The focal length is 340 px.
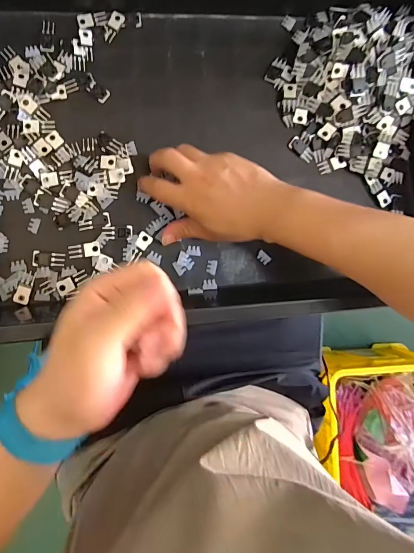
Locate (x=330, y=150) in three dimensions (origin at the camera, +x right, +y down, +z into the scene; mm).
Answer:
(148, -159, 426)

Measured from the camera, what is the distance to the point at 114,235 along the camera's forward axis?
0.367 m

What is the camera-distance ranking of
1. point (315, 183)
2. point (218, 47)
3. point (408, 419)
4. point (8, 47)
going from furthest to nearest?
point (408, 419)
point (315, 183)
point (218, 47)
point (8, 47)

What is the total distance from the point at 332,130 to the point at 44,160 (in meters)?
0.339

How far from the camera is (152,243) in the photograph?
0.383m

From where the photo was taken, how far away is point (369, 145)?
0.429m

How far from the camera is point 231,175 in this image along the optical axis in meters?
0.334

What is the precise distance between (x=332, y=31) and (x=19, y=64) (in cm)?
37.6

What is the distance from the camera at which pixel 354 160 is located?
43.3cm

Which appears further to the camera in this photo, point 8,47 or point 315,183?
point 315,183

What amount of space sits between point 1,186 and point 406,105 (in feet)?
1.550

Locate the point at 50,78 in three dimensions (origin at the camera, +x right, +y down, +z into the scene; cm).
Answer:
(-17.1, -21.9, 31.4)

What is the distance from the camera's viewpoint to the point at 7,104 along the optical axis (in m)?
0.309

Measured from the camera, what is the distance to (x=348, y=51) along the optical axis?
1.231 ft

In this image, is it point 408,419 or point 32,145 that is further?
point 408,419

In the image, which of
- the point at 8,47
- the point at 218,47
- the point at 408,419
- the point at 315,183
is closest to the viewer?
the point at 8,47

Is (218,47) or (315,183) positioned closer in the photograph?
(218,47)

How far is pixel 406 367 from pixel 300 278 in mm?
968

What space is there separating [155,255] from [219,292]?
84 millimetres

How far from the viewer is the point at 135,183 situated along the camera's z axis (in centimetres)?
36.7

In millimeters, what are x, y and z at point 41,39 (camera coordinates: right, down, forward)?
(-186, -269, 312)

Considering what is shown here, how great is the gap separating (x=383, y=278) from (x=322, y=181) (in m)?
0.156

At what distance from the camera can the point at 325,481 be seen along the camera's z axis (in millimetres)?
404
